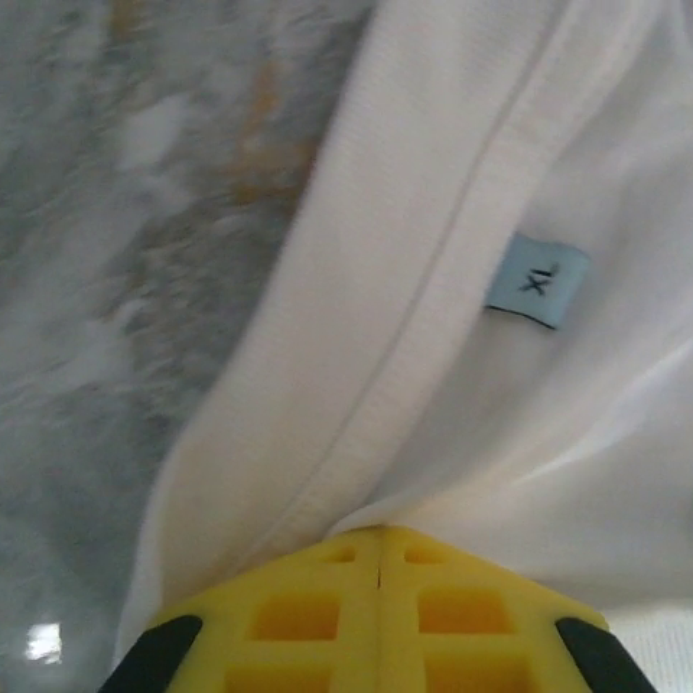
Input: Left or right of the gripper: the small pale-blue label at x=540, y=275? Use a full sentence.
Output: To bring the tool in line with the small pale-blue label at x=540, y=275, nudge it right.
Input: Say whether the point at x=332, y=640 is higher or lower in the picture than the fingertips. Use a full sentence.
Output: In the picture, the point at x=332, y=640 appears lower than the fingertips.
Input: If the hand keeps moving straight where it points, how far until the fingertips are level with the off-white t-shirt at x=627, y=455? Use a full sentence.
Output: For the fingertips to be even with the off-white t-shirt at x=627, y=455, the arm must advance 1.1 centimetres.
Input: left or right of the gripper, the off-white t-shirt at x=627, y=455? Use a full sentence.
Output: Relative to the gripper, the off-white t-shirt at x=627, y=455 is on the right.
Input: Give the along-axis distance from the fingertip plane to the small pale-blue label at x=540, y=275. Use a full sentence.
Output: The fingertips would draw even with the small pale-blue label at x=540, y=275 after a forward move of 1.7 centimetres.
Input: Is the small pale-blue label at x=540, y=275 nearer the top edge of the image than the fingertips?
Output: Yes.
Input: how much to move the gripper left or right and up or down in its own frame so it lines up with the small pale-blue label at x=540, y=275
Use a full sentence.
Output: The sideways and vertical offset from the gripper's axis to the small pale-blue label at x=540, y=275 is 2.6 centimetres to the right and 4.3 centimetres up.
